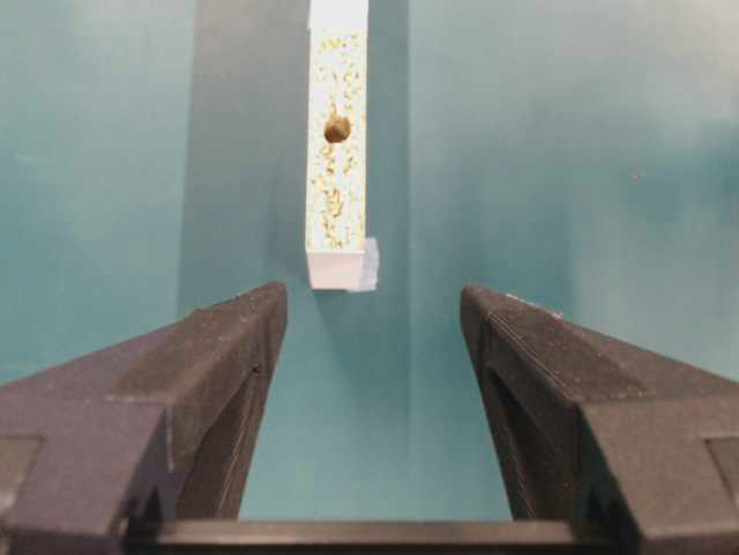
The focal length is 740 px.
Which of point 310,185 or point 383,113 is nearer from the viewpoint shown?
point 310,185

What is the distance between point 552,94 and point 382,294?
95 millimetres

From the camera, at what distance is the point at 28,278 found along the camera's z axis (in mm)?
237

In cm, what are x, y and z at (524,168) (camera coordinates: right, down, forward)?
(5.9, -3.6, 25.6)

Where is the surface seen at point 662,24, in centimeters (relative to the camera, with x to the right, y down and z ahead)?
(11.3, -9.2, 27.0)

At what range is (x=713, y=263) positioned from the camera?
0.25 meters

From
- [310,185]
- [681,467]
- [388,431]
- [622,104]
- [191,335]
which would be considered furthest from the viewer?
[622,104]

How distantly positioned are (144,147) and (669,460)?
8.38 inches

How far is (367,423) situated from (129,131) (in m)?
0.13

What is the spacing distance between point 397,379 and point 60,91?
0.491 feet

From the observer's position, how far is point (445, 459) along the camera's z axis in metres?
0.23

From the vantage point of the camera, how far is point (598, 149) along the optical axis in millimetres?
259

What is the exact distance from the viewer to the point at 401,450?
234 millimetres

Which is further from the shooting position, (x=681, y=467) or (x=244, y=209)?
(x=244, y=209)

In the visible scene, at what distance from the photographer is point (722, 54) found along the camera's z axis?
0.883 ft

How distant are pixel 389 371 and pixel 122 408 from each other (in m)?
0.17

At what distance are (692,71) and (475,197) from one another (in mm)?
96

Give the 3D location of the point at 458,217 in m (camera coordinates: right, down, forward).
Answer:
(0.035, -0.019, 0.251)

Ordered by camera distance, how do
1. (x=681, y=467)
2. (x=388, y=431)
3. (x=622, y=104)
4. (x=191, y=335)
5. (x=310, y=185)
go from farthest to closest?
1. (x=622, y=104)
2. (x=388, y=431)
3. (x=310, y=185)
4. (x=191, y=335)
5. (x=681, y=467)

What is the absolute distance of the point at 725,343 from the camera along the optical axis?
0.25m

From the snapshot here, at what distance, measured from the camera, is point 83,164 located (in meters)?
0.24

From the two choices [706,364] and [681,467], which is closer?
[681,467]

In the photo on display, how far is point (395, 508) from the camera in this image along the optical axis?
23.0 centimetres
